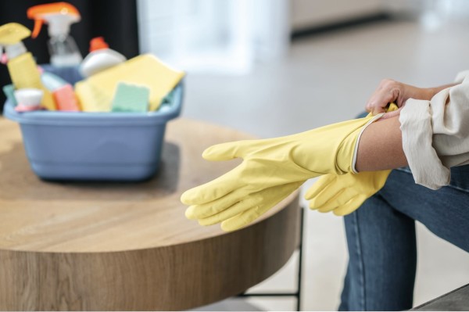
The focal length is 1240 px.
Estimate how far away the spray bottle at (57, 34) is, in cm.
257.9
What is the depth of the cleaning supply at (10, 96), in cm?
237.7
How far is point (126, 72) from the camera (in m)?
2.485
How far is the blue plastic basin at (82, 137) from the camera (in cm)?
234.5
